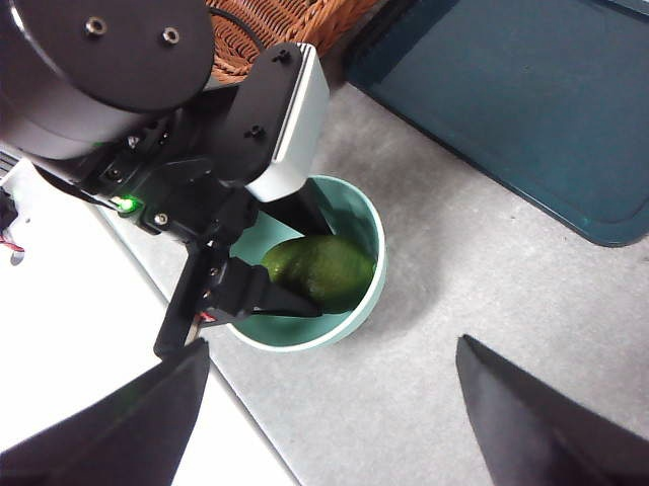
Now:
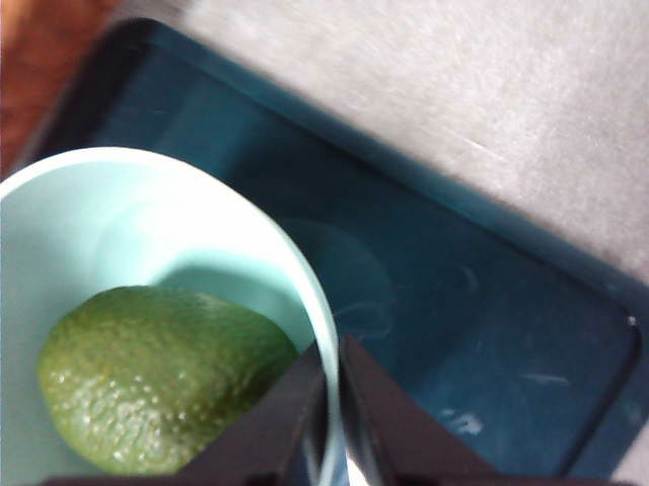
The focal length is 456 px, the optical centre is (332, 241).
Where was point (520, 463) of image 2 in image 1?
out of view
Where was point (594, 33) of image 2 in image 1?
out of view
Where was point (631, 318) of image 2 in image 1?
out of view
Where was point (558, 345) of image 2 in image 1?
out of view
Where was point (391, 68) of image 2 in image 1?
out of view
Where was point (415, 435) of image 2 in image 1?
on the gripper
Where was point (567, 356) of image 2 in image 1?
out of view
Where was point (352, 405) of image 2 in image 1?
on the gripper
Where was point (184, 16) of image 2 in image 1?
out of view
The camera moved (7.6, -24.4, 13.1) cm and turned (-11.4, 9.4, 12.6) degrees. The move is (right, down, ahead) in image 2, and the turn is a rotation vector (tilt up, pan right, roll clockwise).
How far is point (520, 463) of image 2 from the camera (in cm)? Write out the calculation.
Match in image 1: out of view, so can't triangulate
Depth by eye ≈ 16.9 cm
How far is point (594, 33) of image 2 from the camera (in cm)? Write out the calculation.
Match in image 1: out of view, so can't triangulate
Depth by eye ≈ 17.7 cm
